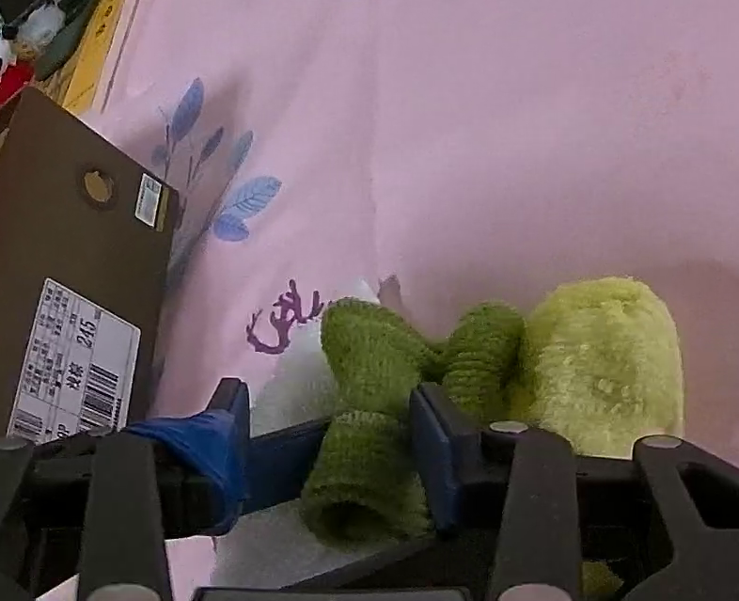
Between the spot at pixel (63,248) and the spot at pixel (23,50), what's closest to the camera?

The spot at pixel (63,248).

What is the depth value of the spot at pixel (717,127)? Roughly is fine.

8 inches.

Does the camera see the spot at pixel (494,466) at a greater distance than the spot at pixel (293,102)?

No.

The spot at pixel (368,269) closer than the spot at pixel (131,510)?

No.

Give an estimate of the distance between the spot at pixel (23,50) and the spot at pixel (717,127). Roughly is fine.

27 inches.

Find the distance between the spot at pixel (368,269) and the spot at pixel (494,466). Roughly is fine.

6 inches.

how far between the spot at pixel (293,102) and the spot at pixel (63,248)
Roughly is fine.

5 inches.

